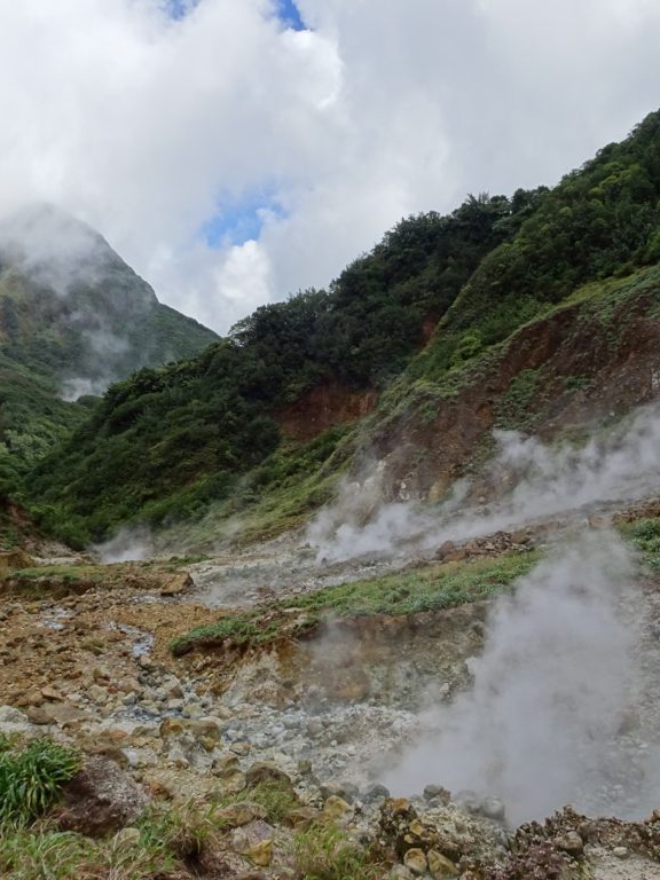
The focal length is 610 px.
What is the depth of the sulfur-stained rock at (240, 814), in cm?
446.5
